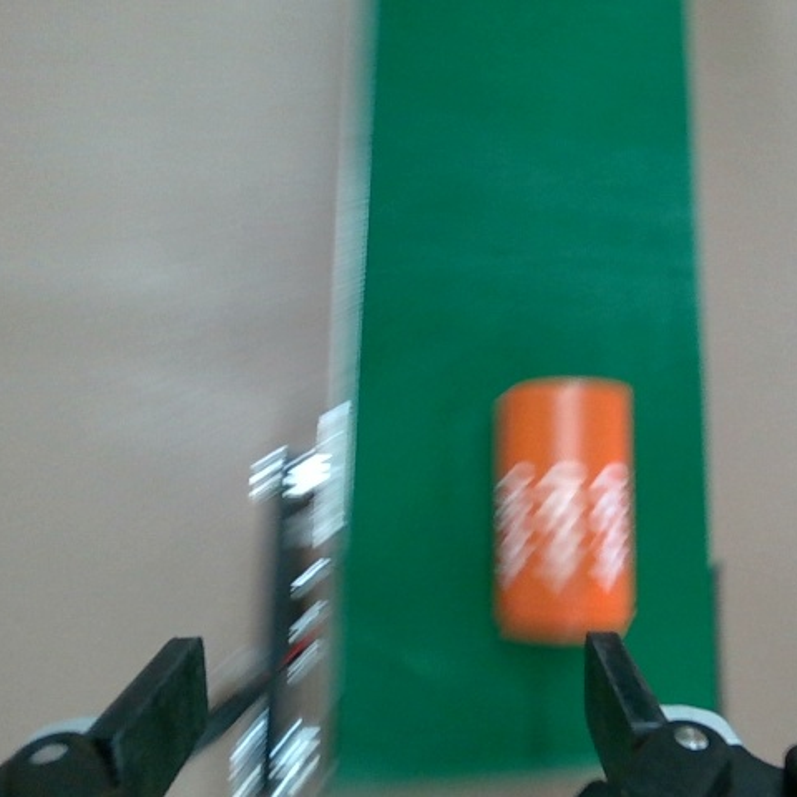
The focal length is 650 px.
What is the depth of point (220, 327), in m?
0.300
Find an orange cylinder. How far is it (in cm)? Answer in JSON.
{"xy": [565, 430], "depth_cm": 22.6}
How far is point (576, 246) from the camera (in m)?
0.267
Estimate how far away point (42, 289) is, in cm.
28.5
